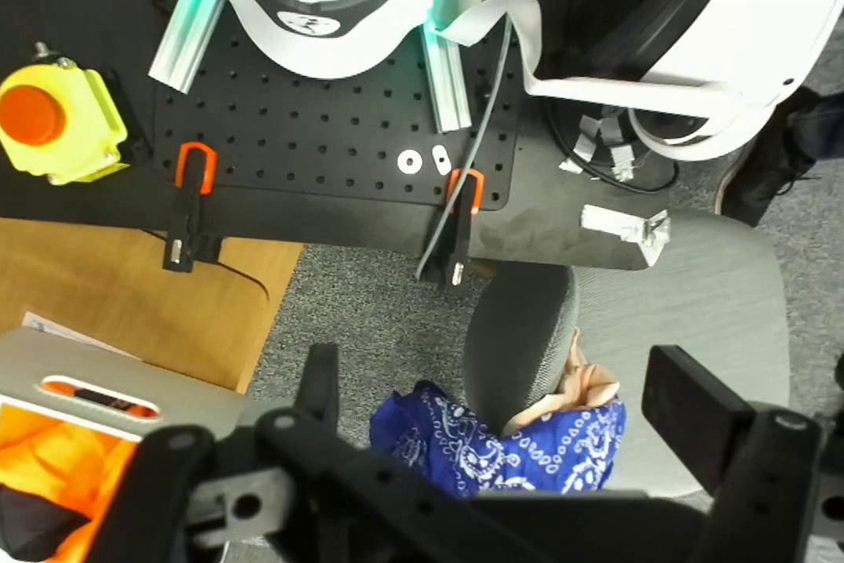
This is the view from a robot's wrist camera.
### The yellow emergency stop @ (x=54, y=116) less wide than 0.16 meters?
yes

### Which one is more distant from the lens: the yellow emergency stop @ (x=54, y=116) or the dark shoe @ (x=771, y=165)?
It would be the dark shoe.

